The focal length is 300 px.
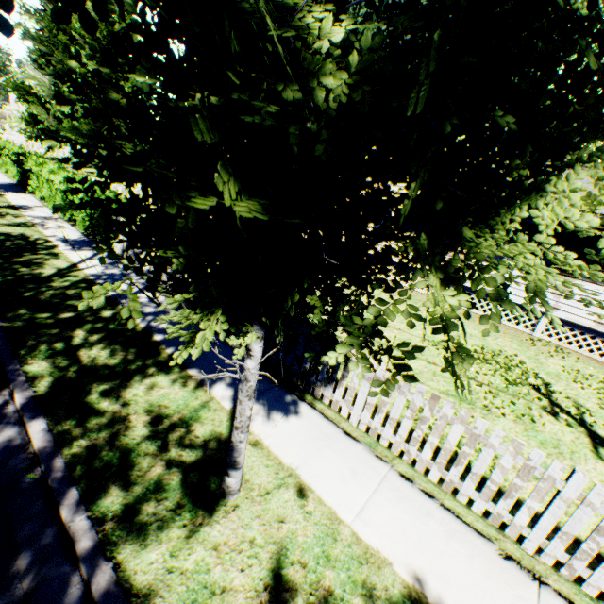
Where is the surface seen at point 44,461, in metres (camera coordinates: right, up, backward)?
(-2.83, -1.76, -3.33)

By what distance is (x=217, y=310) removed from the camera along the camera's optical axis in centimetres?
230

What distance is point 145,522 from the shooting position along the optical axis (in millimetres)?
2992

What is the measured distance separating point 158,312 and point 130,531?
189 inches

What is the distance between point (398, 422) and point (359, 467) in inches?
59.7

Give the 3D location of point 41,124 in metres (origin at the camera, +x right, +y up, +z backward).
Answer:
(-27.29, 18.68, -31.70)

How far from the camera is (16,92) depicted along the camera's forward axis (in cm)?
3011

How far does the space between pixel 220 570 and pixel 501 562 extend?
10.1ft

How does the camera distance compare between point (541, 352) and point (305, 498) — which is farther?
point (541, 352)

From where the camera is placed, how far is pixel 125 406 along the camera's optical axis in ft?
14.0

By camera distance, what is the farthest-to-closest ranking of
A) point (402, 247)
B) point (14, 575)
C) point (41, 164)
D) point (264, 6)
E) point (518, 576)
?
point (41, 164), point (518, 576), point (14, 575), point (402, 247), point (264, 6)

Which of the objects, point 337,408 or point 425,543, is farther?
point 337,408

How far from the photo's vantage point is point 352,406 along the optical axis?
16.4 ft

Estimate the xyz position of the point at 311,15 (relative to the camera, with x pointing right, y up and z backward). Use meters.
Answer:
(0.04, 1.16, -1.22)

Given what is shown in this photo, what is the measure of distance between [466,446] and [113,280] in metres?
8.62

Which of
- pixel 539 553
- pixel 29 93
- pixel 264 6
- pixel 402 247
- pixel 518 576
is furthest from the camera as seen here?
pixel 29 93

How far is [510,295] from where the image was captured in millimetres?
11852

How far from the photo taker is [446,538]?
349cm

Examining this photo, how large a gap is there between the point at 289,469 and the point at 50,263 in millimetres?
8544

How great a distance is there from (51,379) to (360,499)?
4625 millimetres

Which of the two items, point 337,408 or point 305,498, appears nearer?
point 305,498

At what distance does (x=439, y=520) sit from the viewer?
3.67m

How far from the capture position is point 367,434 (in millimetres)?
4898
